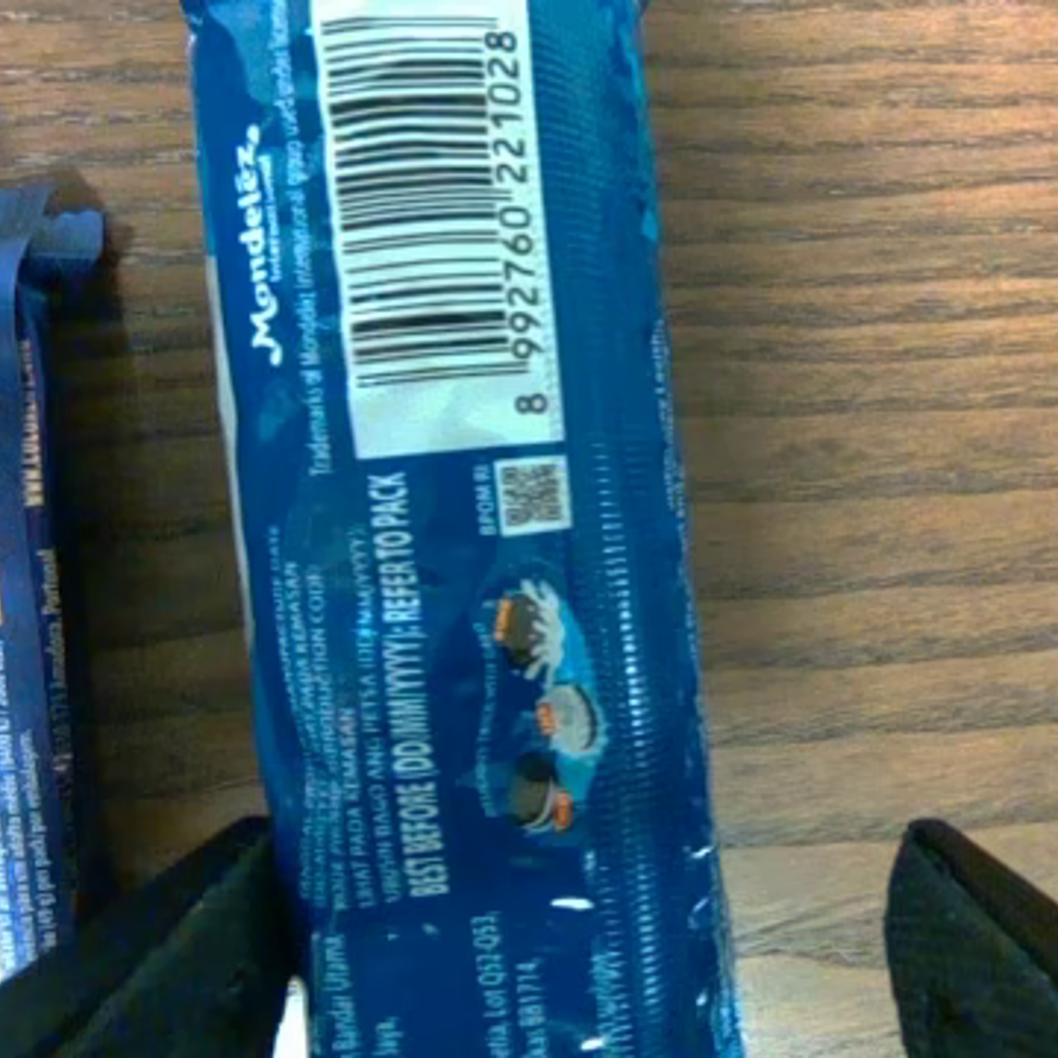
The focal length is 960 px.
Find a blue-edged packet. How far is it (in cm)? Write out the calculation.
Location: (433, 186)
Edge pixels: (241, 549), (683, 505)
Span in pixels = √((683 - 241)² + (549 - 505)²) = 444 px
Actual span ≈ 3.7 cm
Depth = focal length · actual span / span in pixels = 960 · 3.7 / 444 = 8.0 cm
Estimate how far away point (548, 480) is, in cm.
7.8
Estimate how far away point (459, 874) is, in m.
0.077
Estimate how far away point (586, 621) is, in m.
0.079
